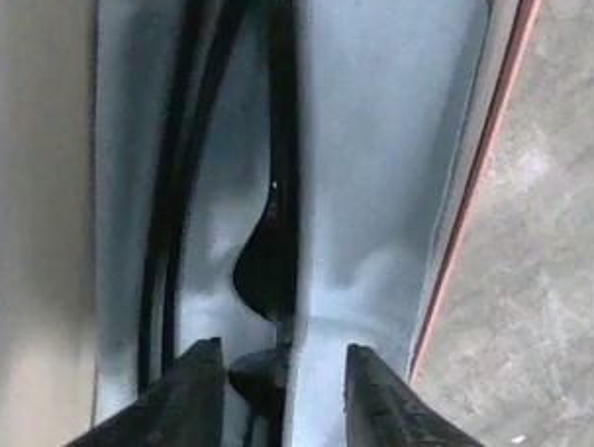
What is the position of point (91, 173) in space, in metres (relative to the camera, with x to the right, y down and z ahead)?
(-0.038, -0.009, 0.142)

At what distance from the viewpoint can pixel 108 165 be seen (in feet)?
0.47

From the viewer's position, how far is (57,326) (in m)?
0.14

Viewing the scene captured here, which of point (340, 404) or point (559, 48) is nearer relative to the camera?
point (559, 48)

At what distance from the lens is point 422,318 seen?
0.17m

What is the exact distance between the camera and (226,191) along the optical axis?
0.484 feet

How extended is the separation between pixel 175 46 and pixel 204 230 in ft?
0.12

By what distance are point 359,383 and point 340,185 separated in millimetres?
44

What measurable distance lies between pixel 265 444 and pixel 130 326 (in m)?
0.04

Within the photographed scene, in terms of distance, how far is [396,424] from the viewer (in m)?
0.10

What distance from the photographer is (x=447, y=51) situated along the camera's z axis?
0.470 ft

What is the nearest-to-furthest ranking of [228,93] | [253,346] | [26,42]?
[26,42] < [228,93] < [253,346]

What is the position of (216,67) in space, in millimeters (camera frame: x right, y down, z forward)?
(-14, -27, 136)

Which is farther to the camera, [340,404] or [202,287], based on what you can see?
[340,404]

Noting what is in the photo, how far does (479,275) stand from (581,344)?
33 millimetres

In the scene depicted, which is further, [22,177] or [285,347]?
[285,347]

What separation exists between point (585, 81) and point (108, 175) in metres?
0.09

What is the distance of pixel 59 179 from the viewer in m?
0.13

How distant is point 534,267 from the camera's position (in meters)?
0.17

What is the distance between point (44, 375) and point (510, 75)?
102 mm

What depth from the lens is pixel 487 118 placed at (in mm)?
151

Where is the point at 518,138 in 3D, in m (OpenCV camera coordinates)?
(0.044, -0.017, 0.153)

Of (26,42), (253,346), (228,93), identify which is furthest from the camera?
(253,346)
